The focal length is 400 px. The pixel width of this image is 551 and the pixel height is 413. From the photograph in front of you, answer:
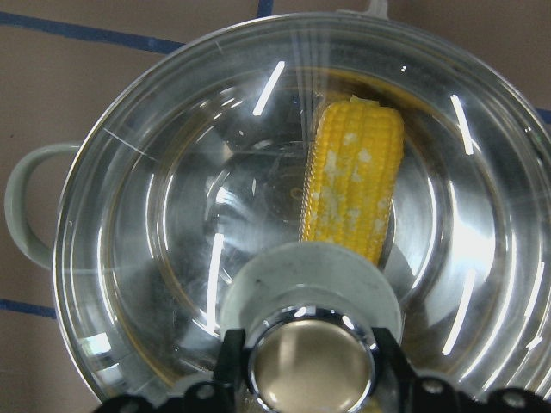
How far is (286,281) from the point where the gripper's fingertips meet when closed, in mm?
30

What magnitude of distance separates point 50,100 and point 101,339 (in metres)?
0.202

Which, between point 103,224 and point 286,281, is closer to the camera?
point 286,281

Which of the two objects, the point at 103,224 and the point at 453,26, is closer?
the point at 103,224

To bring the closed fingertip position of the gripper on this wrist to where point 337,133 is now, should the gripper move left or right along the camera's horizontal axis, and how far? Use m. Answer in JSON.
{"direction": "right", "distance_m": 0.020}

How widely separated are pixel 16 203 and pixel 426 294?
0.254m

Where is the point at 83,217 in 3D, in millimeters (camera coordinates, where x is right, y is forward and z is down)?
(-98, 197, 7)

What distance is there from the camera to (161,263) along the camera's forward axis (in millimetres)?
269

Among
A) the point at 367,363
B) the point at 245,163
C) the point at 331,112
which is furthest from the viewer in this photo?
the point at 245,163

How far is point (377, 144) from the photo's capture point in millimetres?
213

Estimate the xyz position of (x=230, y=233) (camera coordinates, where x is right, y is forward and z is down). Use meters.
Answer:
(-0.037, 0.291, 0.022)

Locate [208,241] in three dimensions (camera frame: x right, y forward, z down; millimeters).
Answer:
(-52, 288, 27)

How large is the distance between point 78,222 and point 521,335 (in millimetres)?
232

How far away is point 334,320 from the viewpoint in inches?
5.29

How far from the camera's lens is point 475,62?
0.174 m

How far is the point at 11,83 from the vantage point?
1.007 ft

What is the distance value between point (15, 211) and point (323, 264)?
6.04 inches

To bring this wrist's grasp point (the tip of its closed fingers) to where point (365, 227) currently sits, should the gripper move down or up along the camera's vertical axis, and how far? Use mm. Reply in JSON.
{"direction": "up", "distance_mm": 47}

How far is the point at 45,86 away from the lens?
30.7 centimetres

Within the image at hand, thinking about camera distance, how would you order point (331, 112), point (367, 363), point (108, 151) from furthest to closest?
point (331, 112)
point (108, 151)
point (367, 363)

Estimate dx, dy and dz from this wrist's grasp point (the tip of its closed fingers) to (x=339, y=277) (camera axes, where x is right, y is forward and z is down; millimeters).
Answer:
(13, 1, -30)

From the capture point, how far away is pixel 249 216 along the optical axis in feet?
0.950

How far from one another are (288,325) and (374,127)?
12.3 cm

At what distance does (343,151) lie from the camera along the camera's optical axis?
21.7 cm

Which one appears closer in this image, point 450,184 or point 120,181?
point 120,181

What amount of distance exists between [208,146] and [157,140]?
49 millimetres

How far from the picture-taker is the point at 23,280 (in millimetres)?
348
